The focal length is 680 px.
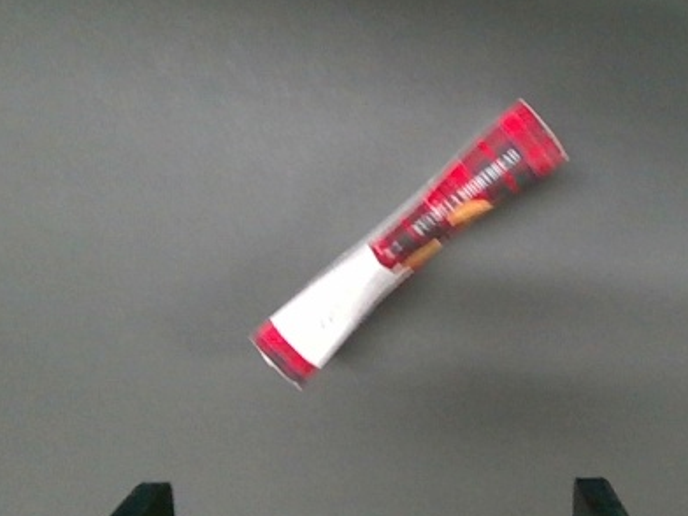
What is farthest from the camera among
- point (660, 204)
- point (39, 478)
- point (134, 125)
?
point (39, 478)

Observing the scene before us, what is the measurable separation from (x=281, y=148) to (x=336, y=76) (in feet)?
0.209

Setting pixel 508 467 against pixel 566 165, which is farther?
pixel 508 467

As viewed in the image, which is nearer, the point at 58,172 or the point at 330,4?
the point at 330,4

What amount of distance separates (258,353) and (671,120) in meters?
0.343

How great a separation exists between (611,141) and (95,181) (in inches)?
14.60

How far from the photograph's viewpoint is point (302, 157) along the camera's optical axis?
49.3 cm

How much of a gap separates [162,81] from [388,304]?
8.86 inches

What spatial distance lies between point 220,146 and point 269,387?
180mm

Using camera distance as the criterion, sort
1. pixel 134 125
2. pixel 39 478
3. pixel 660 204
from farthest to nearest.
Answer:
pixel 39 478
pixel 134 125
pixel 660 204

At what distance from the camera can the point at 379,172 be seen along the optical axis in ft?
1.600

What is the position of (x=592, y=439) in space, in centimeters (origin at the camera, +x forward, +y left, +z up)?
(49.4, -18.7, -13.7)

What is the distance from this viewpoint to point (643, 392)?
1.591ft

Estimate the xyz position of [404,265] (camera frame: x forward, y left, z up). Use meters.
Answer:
(0.395, -0.036, -0.005)

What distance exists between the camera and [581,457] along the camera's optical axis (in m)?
0.497

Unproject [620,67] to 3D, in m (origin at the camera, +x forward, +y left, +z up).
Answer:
(0.459, -0.193, 0.133)

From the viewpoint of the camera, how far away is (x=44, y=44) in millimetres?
504

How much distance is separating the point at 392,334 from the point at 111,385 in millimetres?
216

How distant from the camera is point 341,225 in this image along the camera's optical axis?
0.496m

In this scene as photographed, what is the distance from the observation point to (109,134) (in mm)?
507

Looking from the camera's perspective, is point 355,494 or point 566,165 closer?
point 566,165

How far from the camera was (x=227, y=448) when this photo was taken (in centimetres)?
52.8

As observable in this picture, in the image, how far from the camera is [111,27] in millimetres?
497
